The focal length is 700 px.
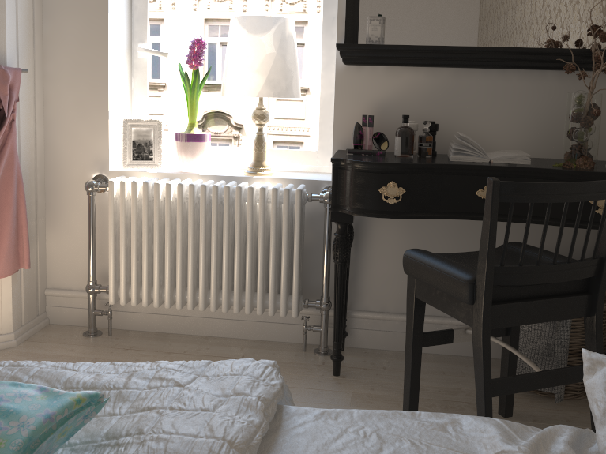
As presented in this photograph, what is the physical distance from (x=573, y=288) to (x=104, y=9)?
2081 millimetres

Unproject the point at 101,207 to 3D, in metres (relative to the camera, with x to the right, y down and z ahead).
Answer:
(-0.86, -0.09, 2.98)

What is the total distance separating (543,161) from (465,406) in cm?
93

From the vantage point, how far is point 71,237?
3.03m

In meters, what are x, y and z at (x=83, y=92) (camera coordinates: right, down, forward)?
(-0.93, -0.57, 2.90)

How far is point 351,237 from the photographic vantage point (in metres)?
2.80

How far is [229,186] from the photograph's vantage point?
2734 millimetres

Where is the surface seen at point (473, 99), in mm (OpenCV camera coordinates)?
(668, -501, 2708)

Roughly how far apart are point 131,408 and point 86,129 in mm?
1993

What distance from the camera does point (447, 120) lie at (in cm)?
274

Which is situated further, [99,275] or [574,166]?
[99,275]

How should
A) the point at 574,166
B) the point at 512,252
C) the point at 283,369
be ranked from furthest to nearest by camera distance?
the point at 283,369 → the point at 574,166 → the point at 512,252

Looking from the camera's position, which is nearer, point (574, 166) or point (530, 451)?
point (530, 451)

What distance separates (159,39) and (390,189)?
137 centimetres

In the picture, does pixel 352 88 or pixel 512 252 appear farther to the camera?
pixel 352 88

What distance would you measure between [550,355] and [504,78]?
104 centimetres

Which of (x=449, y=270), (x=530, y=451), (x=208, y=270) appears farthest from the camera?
(x=208, y=270)

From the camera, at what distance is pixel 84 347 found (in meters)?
2.85

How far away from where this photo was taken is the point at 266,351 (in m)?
2.87

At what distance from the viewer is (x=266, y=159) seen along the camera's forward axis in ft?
10.2

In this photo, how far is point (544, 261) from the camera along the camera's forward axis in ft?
6.87

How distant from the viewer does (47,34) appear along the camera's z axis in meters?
2.87

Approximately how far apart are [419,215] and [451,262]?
46cm
